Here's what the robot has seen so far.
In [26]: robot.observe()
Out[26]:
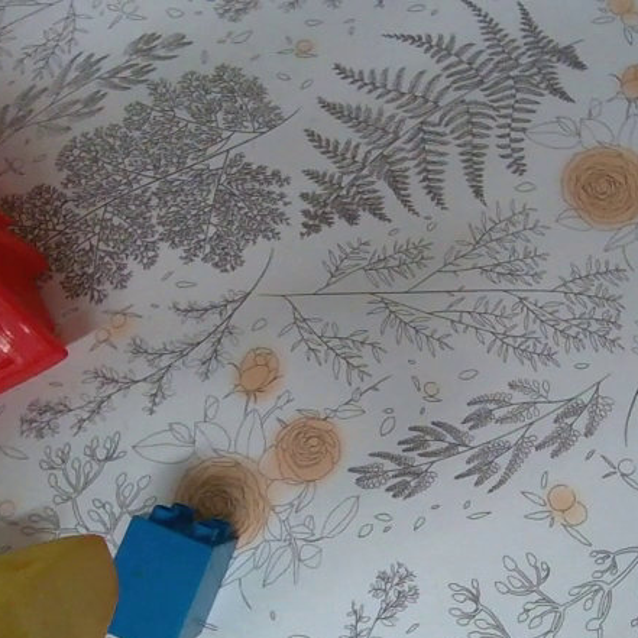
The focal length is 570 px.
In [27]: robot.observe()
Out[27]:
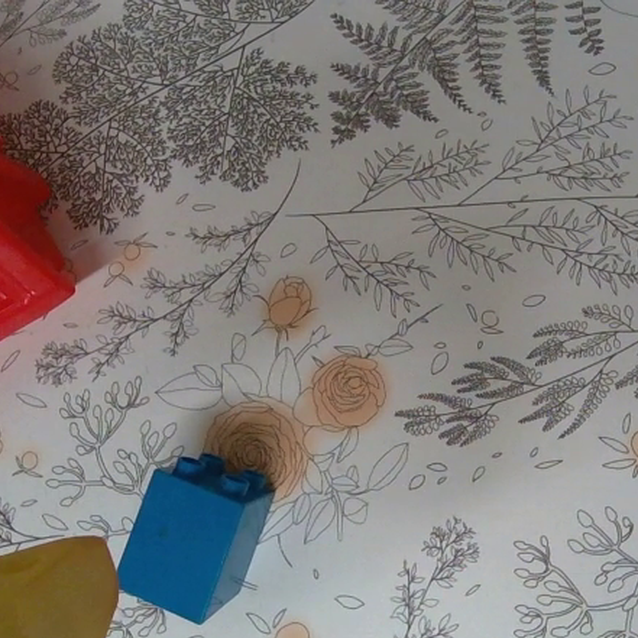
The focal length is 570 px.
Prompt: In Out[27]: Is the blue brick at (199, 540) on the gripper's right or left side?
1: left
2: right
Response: 1: left

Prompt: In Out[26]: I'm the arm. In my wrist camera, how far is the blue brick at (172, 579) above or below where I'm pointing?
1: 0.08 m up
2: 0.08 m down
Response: 2: 0.08 m down

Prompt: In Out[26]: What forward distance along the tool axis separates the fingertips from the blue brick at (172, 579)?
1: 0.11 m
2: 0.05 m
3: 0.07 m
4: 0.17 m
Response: 3: 0.07 m

